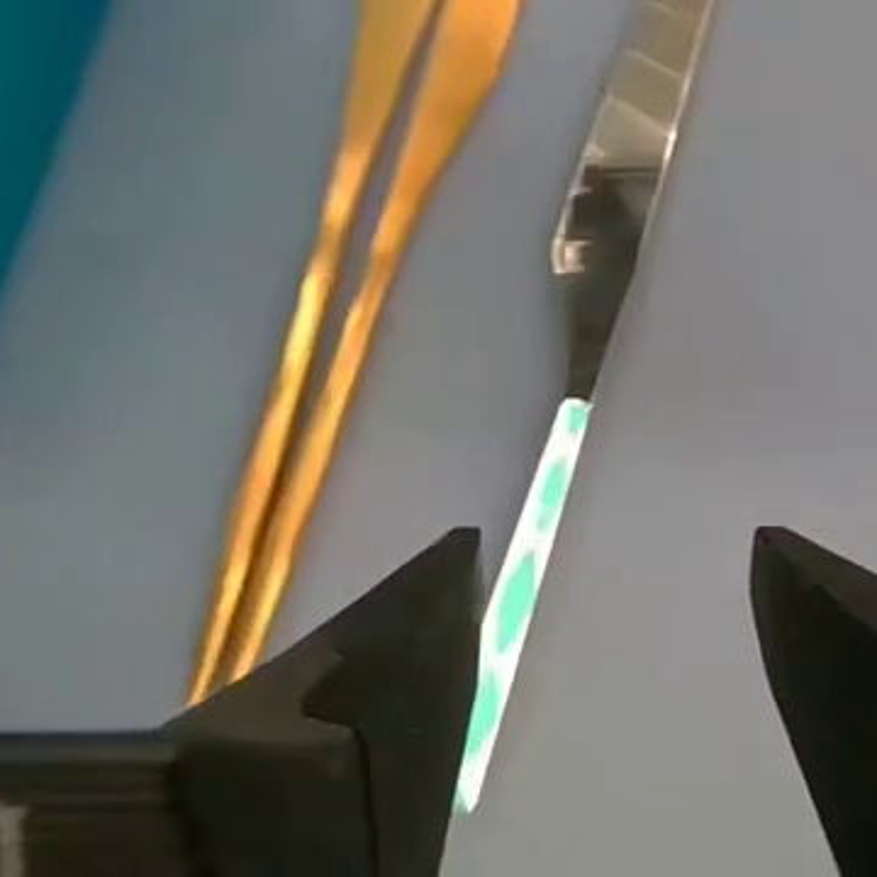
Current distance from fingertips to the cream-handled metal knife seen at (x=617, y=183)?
4 inches

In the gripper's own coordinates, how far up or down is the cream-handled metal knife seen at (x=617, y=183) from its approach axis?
up 2 inches

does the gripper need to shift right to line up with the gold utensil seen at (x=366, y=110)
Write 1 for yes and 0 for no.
0

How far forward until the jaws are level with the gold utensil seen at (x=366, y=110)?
4 inches

